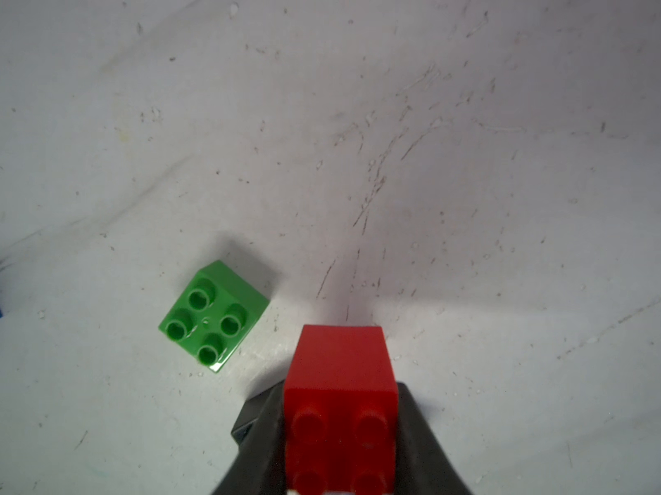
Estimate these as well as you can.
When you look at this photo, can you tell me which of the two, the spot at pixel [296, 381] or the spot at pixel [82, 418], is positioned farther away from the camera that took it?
the spot at pixel [82, 418]
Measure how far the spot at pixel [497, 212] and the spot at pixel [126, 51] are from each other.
181 millimetres
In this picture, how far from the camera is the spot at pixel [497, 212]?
128 millimetres
